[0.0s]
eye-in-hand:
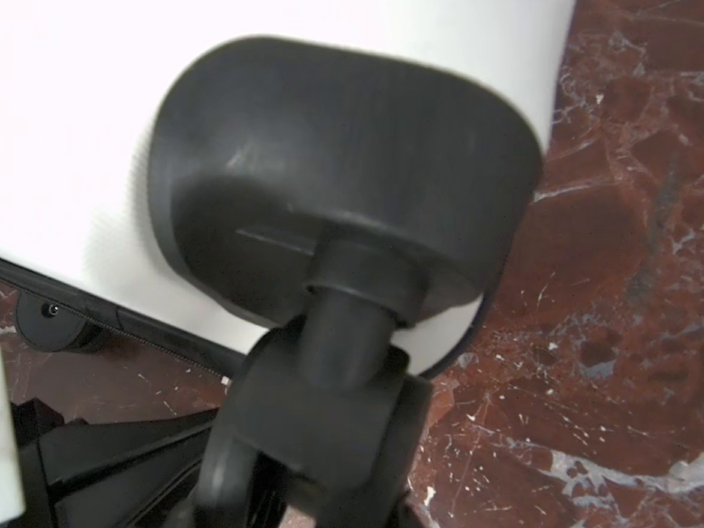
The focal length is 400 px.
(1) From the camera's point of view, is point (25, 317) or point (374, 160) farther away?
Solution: point (25, 317)
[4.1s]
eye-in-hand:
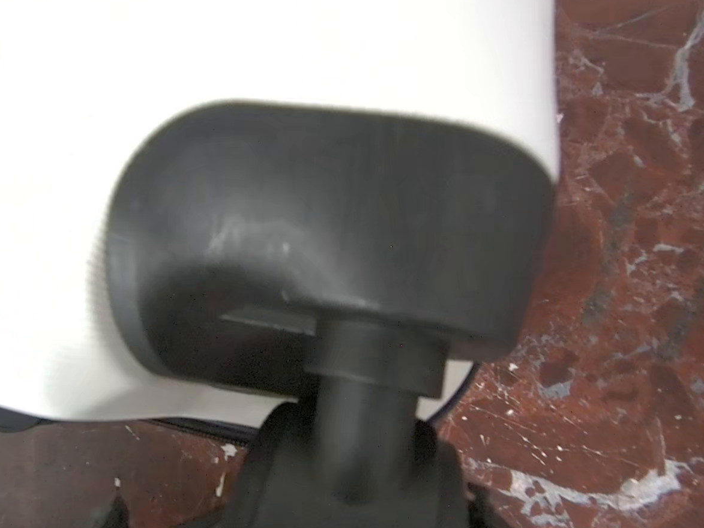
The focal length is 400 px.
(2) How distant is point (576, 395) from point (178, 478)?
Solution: 251 millimeters
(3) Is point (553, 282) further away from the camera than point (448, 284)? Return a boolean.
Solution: true
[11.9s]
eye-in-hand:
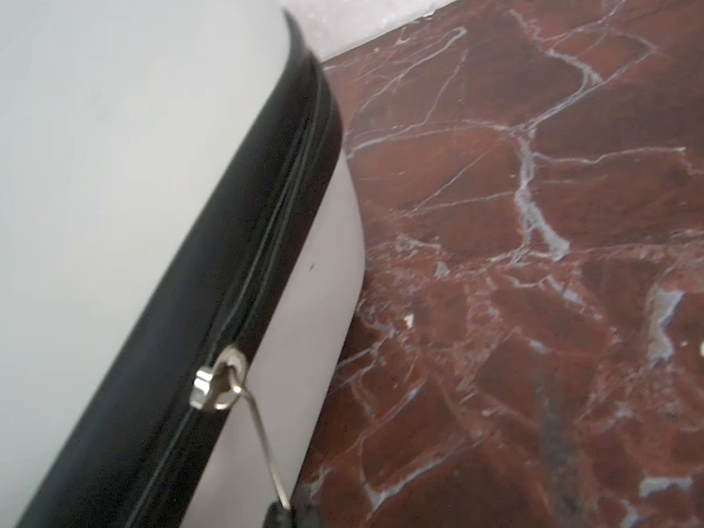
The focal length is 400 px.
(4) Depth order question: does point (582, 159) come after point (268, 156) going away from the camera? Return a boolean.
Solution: true
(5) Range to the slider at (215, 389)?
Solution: 82 millimeters
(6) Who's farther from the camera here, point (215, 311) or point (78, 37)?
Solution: point (215, 311)
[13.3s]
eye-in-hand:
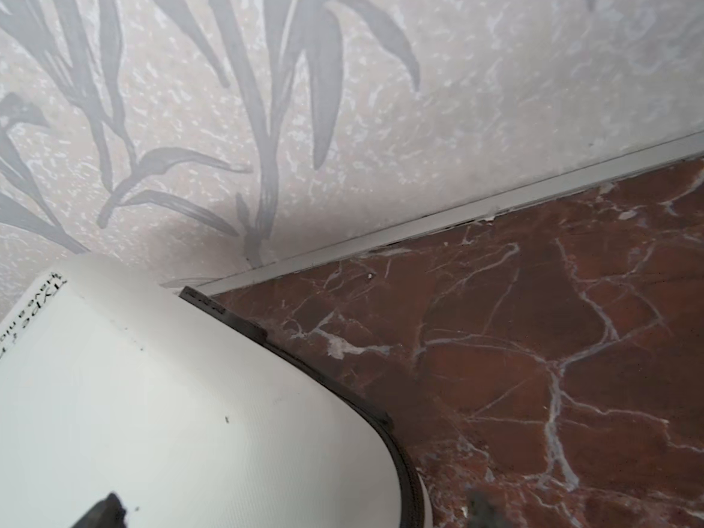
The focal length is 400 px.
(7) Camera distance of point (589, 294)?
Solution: 356 millimeters
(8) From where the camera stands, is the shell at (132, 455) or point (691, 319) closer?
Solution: the shell at (132, 455)
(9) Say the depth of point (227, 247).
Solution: 505 millimeters
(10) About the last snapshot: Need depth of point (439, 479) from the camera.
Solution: 315 millimeters
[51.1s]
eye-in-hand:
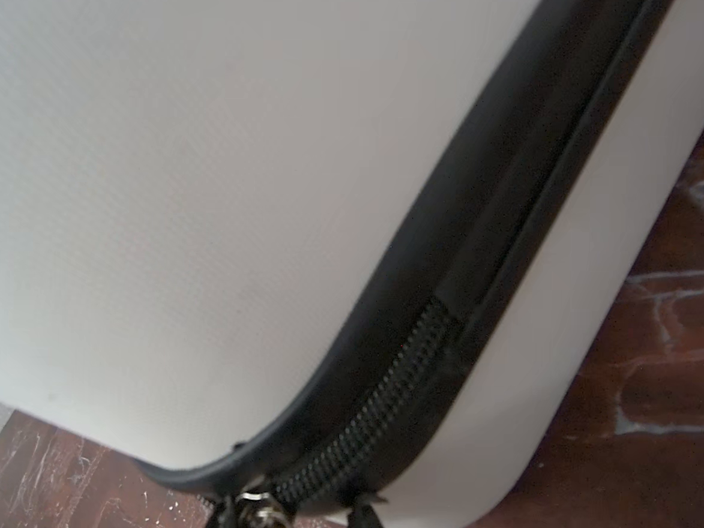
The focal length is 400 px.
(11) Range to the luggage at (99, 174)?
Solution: 48 millimeters
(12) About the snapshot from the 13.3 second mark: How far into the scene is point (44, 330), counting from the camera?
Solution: 231 millimeters
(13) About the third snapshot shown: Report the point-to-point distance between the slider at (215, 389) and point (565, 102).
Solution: 242 millimeters
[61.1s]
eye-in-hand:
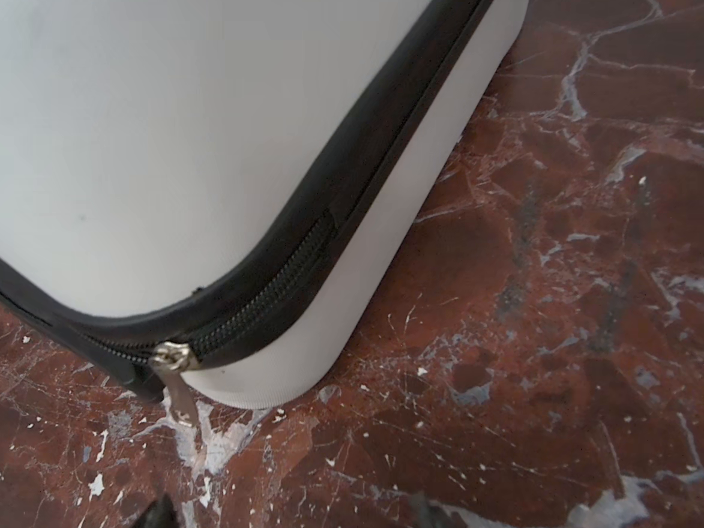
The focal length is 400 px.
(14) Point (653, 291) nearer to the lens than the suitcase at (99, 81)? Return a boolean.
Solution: false
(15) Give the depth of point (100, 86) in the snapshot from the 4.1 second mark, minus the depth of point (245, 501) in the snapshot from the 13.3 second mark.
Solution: -65 millimeters
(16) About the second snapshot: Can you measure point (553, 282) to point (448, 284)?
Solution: 236 millimeters
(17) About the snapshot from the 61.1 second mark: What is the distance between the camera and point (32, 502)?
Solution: 195 millimeters
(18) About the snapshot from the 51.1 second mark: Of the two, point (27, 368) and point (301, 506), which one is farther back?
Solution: point (301, 506)
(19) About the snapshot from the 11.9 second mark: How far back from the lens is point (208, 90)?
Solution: 86 millimeters
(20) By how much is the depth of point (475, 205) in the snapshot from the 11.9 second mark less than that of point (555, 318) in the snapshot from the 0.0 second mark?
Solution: 40 millimeters
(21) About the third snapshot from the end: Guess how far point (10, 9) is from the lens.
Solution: 288 millimeters
